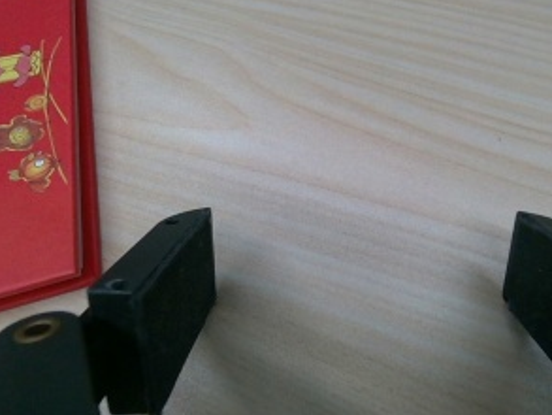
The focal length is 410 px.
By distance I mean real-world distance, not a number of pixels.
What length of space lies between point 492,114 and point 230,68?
0.090m

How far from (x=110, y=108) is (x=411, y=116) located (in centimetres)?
9.9

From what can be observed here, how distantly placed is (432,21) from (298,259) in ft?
0.357

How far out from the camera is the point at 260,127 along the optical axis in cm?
13.1

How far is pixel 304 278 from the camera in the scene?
10.5cm

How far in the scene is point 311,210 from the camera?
115 millimetres

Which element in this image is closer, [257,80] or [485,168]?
[485,168]

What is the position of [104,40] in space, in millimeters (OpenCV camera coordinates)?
(-63, -62, 158)

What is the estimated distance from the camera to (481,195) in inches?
4.40

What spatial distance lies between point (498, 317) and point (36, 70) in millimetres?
152

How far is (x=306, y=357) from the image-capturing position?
0.096 metres

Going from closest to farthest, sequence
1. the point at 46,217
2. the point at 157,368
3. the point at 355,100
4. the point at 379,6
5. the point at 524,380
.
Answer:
the point at 157,368 < the point at 524,380 < the point at 46,217 < the point at 355,100 < the point at 379,6

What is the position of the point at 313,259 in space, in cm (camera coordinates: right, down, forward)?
(1.0, 1.4, 10.8)

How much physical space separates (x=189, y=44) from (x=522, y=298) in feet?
0.446

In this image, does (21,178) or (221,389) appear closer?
(221,389)

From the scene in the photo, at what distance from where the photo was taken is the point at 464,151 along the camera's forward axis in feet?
0.393

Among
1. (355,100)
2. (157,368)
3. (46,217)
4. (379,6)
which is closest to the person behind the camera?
(157,368)

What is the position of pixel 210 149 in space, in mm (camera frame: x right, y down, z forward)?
(-20, -18, 129)

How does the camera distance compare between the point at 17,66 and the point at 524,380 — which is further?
the point at 17,66

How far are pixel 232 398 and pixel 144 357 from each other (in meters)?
0.038

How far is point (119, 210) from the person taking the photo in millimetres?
121

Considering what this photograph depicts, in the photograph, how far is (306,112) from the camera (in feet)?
0.436

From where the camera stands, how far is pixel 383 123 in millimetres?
128
